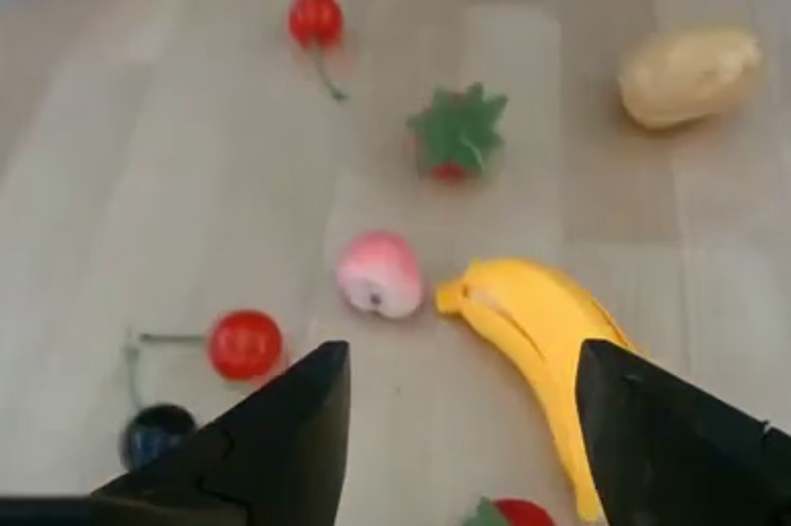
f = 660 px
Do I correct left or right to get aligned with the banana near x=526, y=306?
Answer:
I'm going with right.
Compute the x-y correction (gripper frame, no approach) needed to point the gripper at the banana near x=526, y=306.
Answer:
Shift 3.5 cm right and 3.4 cm down.
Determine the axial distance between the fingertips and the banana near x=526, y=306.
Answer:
The banana near x=526, y=306 is 10.4 cm ahead.
